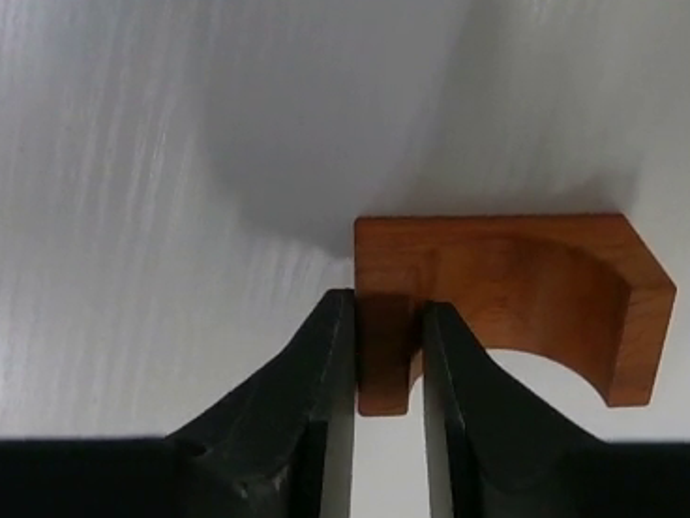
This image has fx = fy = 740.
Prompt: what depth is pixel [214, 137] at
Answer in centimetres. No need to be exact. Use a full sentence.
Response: From where the picture was taken, pixel [214, 137] is about 15 centimetres away.

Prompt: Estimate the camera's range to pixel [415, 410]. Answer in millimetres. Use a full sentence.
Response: The estimated depth of pixel [415, 410] from the camera is 184 millimetres.

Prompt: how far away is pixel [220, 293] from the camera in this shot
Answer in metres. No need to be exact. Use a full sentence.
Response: The z-distance from the camera to pixel [220, 293] is 0.17 metres.

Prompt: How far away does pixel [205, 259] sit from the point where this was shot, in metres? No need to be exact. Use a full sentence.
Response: The camera sees pixel [205, 259] at a depth of 0.16 metres.

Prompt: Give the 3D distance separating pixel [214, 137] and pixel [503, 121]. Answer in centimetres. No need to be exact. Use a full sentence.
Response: Measured point to point, pixel [214, 137] and pixel [503, 121] are 6 centimetres apart.

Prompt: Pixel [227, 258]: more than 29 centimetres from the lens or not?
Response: no

